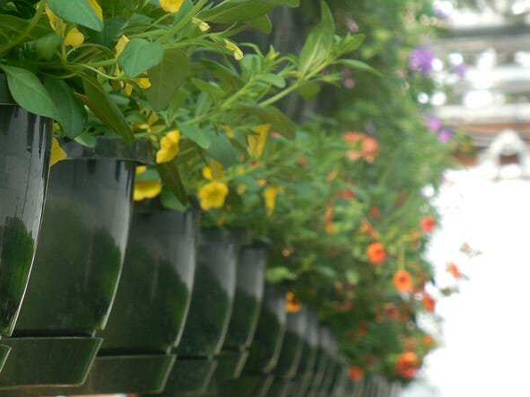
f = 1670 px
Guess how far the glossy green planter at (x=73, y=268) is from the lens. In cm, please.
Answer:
114.7
